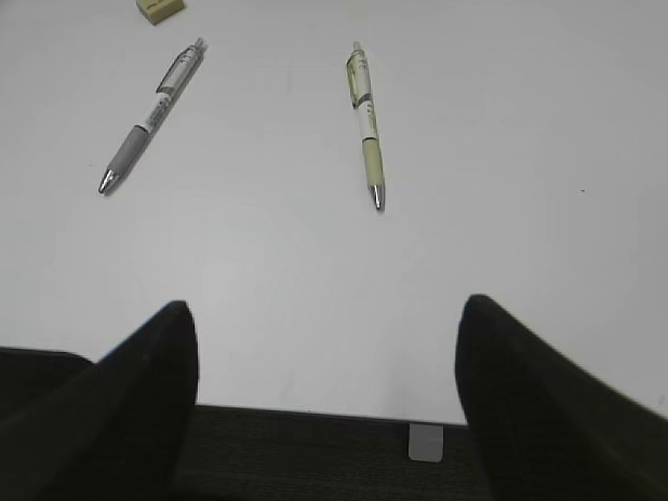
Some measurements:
How far does the spot at (x=533, y=374) lie from the point of view of this shot? Reply in plain English.
Somewhere near 8.7 cm.
From the spot at (x=197, y=27), how far is the spot at (x=227, y=29)? Reply in plain English.
Roughly 2.5 cm in a straight line.
Depth check: which is nearer the camera, the spot at (x=402, y=320) or the spot at (x=197, y=27)? Reply in plain English.
The spot at (x=402, y=320) is closest.
